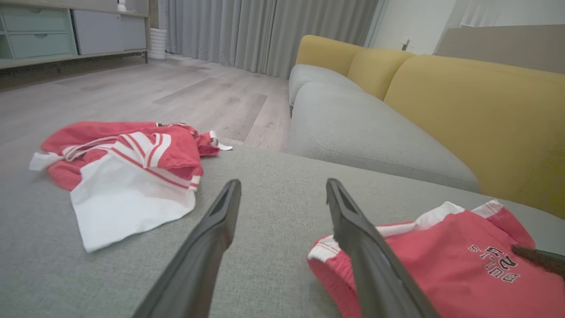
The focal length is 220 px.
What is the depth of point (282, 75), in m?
3.472
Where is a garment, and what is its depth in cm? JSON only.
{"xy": [126, 166], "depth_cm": 24.9}
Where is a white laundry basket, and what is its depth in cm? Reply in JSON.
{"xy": [157, 33], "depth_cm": 255.3}
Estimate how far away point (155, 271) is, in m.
0.180
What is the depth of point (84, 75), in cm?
172.5
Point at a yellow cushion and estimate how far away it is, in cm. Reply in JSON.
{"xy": [487, 106], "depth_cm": 72.2}
